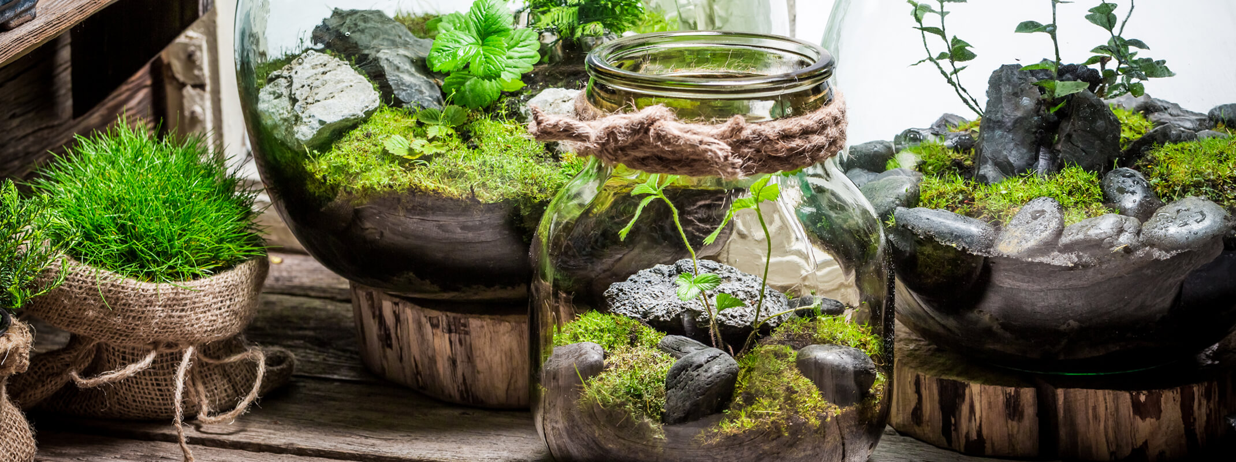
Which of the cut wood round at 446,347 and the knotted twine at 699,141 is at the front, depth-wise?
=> The knotted twine is closer to the camera.
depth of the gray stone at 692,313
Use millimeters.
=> Approximately 502mm.
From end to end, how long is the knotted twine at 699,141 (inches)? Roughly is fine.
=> 4in or so.
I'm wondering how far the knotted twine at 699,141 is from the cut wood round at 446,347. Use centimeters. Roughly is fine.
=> Just about 21cm.
